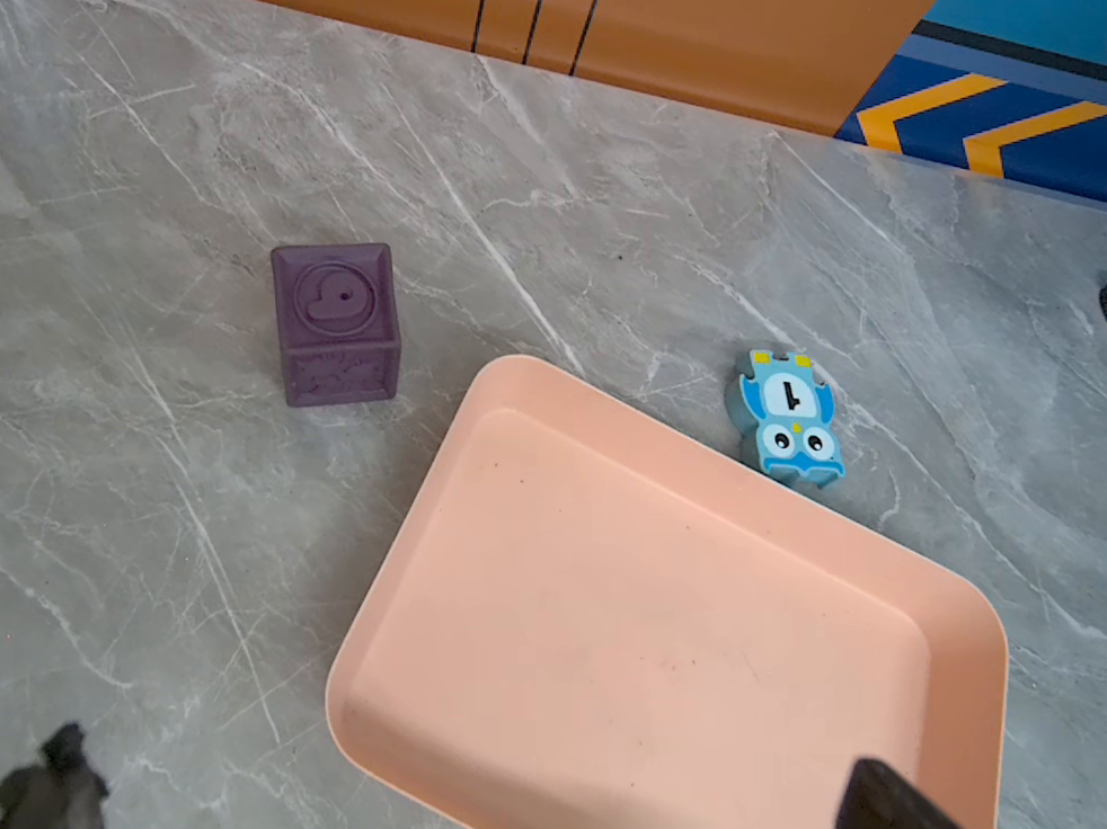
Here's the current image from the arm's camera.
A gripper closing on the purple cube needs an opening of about 5 centimeters.
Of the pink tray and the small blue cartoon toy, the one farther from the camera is the small blue cartoon toy.
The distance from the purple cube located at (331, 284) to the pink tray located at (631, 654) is 21 centimeters.
